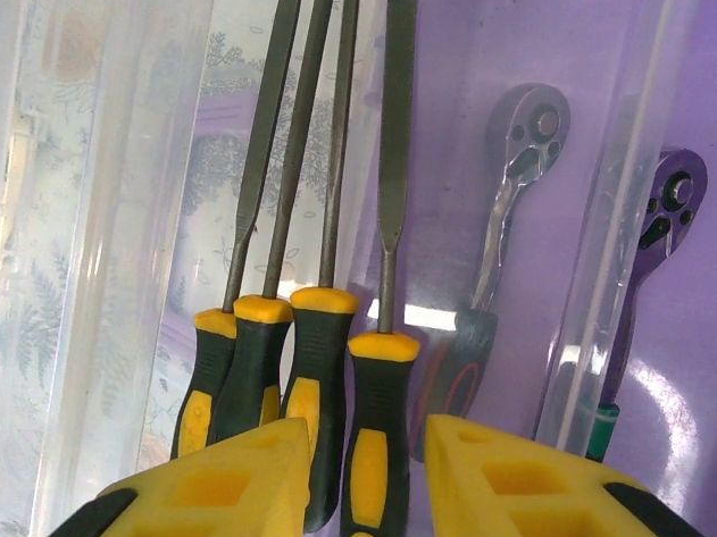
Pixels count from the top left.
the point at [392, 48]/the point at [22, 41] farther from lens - the point at [22, 41]
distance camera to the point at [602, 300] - 16.5 cm
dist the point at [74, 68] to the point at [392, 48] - 22.7 cm
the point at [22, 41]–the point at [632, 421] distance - 37.2 cm
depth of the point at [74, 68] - 25.0 cm
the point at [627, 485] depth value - 6.2 cm
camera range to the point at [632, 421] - 16.3 cm
